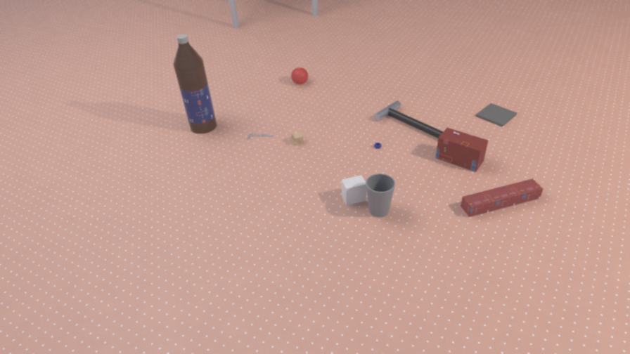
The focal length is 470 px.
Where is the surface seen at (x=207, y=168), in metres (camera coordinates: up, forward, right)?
(0.026, 1.385, -0.315)

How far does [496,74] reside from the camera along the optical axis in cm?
172.8

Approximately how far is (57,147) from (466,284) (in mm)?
1292

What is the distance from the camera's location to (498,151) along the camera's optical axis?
54.17 inches

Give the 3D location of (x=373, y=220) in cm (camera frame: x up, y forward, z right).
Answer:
(-11.0, 118.5, 14.8)

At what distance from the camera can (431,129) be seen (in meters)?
1.438

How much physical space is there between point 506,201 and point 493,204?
1.52 inches

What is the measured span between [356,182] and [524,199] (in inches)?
16.97

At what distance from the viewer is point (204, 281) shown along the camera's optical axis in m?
1.066

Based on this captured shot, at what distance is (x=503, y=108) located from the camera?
5.034 feet

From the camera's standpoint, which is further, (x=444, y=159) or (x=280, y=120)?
(x=280, y=120)

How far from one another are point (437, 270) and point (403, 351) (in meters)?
0.219

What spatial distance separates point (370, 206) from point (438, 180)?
23.5 cm

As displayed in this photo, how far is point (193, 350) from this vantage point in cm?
93.5

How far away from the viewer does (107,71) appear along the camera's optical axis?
191.0cm

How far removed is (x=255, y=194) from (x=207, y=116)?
369mm

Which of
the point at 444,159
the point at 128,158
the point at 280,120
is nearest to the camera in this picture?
the point at 444,159

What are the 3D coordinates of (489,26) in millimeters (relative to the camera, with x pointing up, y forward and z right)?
(658, 2057, 763)

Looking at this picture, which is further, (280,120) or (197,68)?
(280,120)

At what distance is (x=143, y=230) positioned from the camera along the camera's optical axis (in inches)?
47.31

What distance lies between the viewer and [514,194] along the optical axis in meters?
1.180

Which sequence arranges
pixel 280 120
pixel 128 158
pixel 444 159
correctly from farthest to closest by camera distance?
pixel 280 120, pixel 128 158, pixel 444 159
